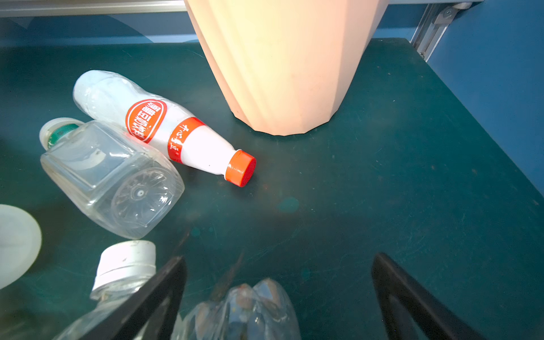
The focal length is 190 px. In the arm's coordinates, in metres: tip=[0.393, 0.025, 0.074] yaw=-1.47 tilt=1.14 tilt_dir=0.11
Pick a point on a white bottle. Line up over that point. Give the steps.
White bottle: pixel (108, 97)
Going straight down, the gripper lands at: (273, 284)
Offset right in the picture ≈ -0.162 m
Offset up in the picture ≈ 0.144 m
Picture right, in the arm's axes = (cos(yaw), sin(yaw)) = (cos(-1.47), sin(-1.47)) = (0.101, -0.995)
Picture up, in the arm's axes = (-sin(yaw), cos(yaw)) = (0.995, 0.101)
Move = offset right × picture right + offset up × picture up = -0.162 × (0.101, -0.995) + 0.144 × (0.995, 0.101) = (0.127, 0.176) m
New position = tip + move = (0.393, 0.025) + (0.127, 0.176) = (0.520, 0.201) m
Distance to move = √(0.127² + 0.176²) = 0.217 m
Already lined up (within 0.02 m)? 0.217 ≥ 0.02, so no
